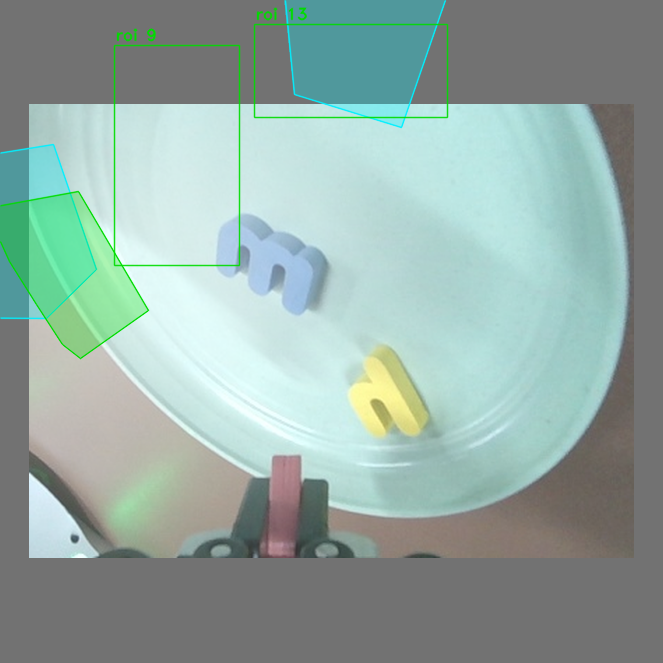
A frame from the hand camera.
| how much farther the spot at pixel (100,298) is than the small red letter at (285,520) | 83 mm |
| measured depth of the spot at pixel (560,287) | 137 mm |
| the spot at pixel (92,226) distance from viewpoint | 211 mm |
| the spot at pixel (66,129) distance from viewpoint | 188 mm |
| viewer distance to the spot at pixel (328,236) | 167 mm |
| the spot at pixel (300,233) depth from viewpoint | 172 mm |
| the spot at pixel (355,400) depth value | 191 mm |
